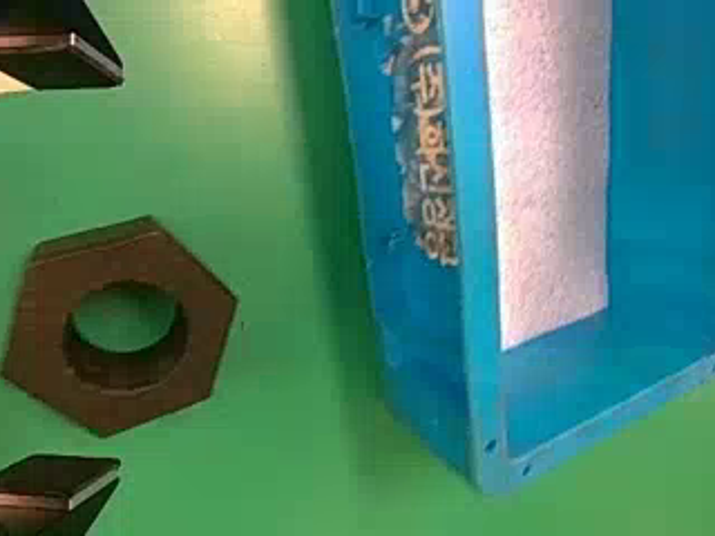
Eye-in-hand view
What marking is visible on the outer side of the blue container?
The side bears handwritten-style Korean lettering in a pale, yellowish tone.
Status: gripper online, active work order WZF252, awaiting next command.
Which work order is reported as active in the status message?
The active work order is WZF252.
From the viewpoint of this shot, is pixel (224, 329) under 60 cm away? Write 1 for yes and 0 for no.
1
Pixel (535, 152) or the black hexagonal nut at pixel (208, 324): which one is nearer the camera?
black hexagonal nut at pixel (208, 324)
Estimate, in the real 3D scene, the distance from pixel (450, 289) to pixel (224, 329). (Unit: centimetres) No need to be exact. Leave out the unit.
12
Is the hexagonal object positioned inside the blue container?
No, the hexagonal object rests on the green surface outside the container.
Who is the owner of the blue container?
The photo cannot tell.
